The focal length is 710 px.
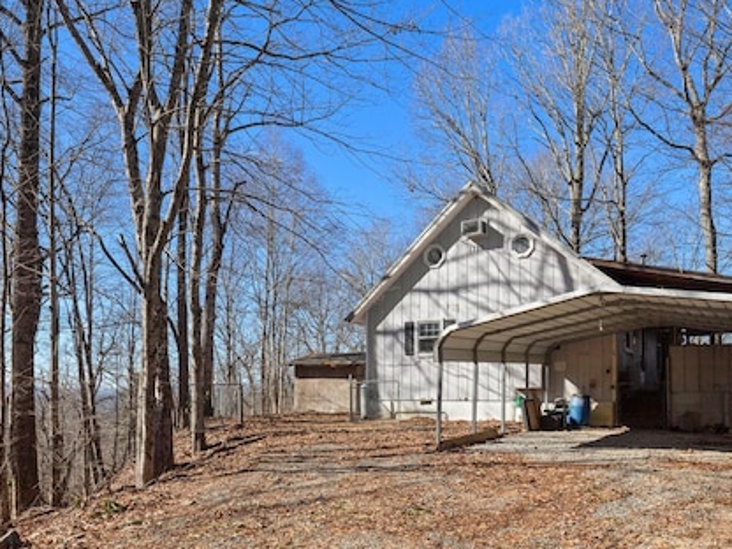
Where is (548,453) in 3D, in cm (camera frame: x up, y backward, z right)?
(-276, -1068, 281)

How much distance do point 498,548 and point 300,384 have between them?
19.1 m

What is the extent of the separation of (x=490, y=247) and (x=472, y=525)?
453 inches

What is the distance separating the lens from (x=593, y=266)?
15.5 meters

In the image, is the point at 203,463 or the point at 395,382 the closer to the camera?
the point at 203,463

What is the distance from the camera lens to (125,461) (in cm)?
1745

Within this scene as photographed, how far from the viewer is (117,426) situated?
18286mm

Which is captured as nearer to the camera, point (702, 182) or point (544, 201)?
point (702, 182)

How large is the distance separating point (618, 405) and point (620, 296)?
4997 mm

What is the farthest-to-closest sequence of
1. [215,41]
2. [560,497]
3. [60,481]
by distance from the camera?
[60,481], [215,41], [560,497]

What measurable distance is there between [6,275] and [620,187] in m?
20.8

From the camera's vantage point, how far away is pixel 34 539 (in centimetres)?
694

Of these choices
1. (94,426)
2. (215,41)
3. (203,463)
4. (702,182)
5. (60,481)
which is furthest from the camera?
(702,182)

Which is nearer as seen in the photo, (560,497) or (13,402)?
(560,497)

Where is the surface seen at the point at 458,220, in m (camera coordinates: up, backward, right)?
(1.32, -17.91, 2.33)

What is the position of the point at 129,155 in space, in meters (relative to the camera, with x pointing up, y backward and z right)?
(1.58, -9.83, -3.18)

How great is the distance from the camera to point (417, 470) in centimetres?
931

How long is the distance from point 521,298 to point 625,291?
6.68 meters

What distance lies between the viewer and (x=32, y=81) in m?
11.6

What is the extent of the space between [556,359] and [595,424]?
188 centimetres

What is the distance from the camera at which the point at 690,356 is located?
1409 cm

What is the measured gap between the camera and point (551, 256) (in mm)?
16414

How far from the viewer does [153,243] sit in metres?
9.50
